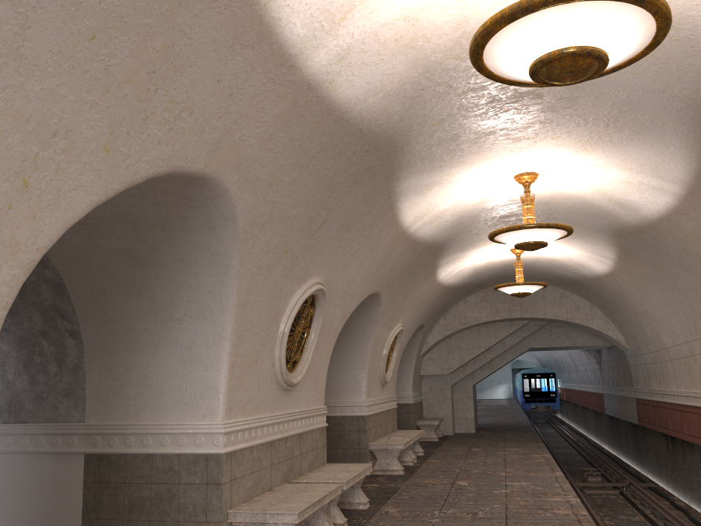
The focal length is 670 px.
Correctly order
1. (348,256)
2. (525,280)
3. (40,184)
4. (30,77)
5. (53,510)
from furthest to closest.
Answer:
(525,280) > (348,256) > (53,510) > (40,184) > (30,77)

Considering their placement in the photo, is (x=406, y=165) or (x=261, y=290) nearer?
(x=261, y=290)

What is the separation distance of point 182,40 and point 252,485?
13.6ft

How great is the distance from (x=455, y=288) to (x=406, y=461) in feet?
15.2

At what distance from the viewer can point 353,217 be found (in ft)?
23.0

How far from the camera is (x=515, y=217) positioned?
10.4 m

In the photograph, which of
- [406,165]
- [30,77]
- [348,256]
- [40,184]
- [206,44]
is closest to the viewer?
[30,77]

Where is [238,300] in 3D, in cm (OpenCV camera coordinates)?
(-93, 31, 551)

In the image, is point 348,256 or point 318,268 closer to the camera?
point 318,268

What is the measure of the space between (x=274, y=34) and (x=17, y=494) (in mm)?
4623

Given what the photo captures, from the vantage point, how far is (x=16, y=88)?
8.82ft

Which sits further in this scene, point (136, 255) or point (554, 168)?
point (554, 168)

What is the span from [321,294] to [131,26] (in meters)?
4.63

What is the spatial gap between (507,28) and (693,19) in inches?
77.8

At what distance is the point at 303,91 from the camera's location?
4.46 metres

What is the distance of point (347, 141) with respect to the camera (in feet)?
18.0

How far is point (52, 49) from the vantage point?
274cm

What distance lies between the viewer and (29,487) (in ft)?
19.0

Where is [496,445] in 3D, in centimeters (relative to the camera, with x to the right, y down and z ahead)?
(342, 428, 1561)

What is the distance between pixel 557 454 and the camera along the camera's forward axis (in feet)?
77.4

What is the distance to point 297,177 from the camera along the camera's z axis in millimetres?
5350

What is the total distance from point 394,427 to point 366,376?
304 centimetres

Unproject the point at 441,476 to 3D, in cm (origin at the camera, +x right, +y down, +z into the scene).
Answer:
(147, 345, 1076)
